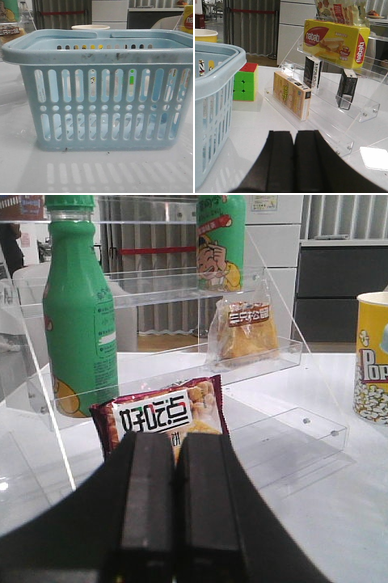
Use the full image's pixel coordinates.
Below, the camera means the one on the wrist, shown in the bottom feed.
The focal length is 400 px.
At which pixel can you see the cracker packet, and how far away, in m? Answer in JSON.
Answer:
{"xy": [165, 417], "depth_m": 0.376}

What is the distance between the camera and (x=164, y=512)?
0.081 m

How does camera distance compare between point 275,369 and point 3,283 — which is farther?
point 275,369

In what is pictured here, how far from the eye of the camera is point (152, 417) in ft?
1.210

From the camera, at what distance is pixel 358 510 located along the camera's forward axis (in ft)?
1.376

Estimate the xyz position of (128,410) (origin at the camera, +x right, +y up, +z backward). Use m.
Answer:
(-0.059, -0.019, -0.356)

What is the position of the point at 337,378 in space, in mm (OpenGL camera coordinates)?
(276, 22, -780)

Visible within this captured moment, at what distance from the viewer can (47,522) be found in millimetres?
72

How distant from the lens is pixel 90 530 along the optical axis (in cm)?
7.2

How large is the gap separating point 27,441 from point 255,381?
423 mm

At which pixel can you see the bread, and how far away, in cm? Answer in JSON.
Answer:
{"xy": [246, 332], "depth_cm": 49.4}

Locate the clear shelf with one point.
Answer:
(161, 292)

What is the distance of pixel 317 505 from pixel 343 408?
0.265 m

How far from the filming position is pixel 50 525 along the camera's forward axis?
0.072 metres

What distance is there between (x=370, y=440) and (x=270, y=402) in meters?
0.167

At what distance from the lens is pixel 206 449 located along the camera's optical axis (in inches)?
4.18

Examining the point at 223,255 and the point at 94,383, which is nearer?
the point at 94,383

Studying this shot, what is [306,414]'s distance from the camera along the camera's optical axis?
62.8 centimetres

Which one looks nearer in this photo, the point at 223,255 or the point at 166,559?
the point at 166,559

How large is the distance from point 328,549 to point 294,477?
11.2 centimetres
